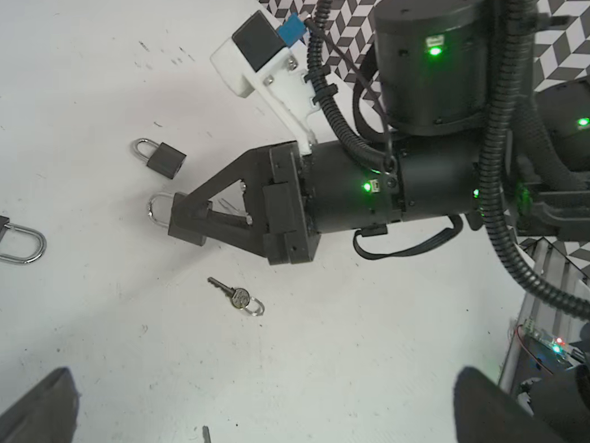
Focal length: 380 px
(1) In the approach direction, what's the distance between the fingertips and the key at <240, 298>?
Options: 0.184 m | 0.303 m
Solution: 0.184 m
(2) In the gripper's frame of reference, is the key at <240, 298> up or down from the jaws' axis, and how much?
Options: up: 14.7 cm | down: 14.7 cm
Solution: down: 14.7 cm
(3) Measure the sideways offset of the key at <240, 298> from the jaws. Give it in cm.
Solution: left: 1.3 cm
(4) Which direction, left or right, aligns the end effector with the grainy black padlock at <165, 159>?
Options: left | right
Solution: left
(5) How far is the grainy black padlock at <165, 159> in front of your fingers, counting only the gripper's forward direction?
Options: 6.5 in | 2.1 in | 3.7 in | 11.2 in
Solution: 11.2 in
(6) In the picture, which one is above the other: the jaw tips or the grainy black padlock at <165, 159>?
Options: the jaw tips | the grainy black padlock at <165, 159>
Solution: the grainy black padlock at <165, 159>
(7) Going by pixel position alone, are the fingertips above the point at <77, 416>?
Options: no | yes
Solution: yes
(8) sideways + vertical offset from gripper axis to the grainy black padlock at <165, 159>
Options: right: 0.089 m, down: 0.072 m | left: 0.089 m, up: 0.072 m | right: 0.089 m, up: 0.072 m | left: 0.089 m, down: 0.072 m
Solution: left: 0.089 m, down: 0.072 m
